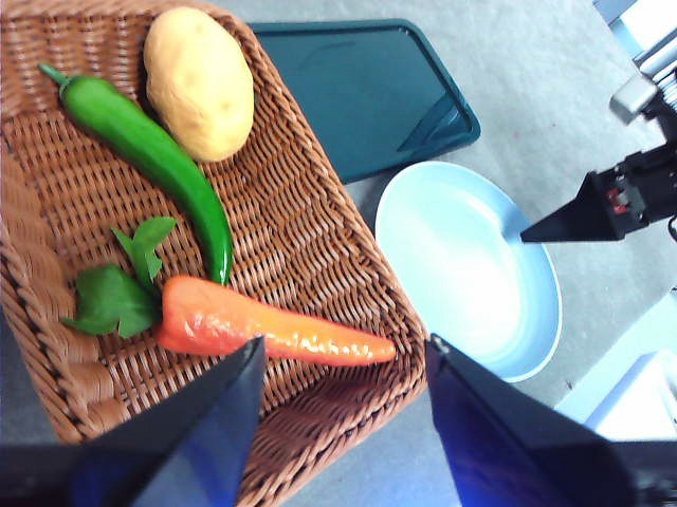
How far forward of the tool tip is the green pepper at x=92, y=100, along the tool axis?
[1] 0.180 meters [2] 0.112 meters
1
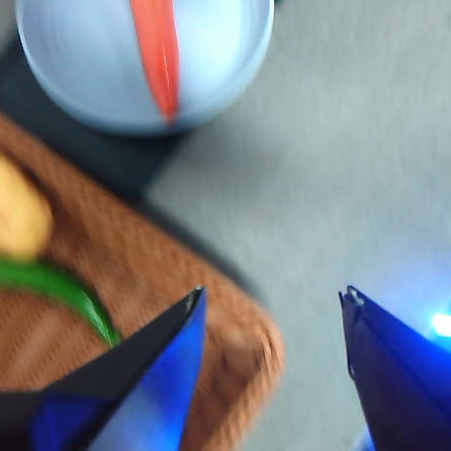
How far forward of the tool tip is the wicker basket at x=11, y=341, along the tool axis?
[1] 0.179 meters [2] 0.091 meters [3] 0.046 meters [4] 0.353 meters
1
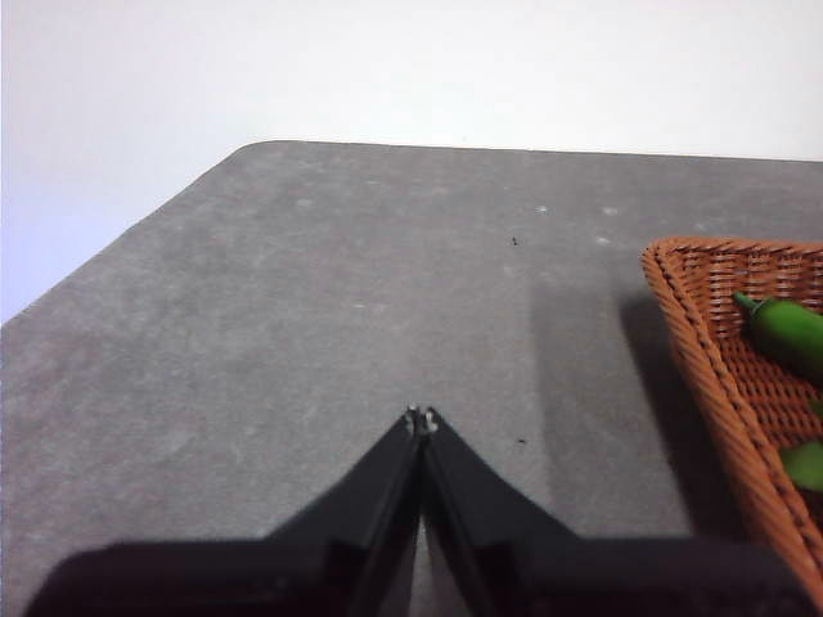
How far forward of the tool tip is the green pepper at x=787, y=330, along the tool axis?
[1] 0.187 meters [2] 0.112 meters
1
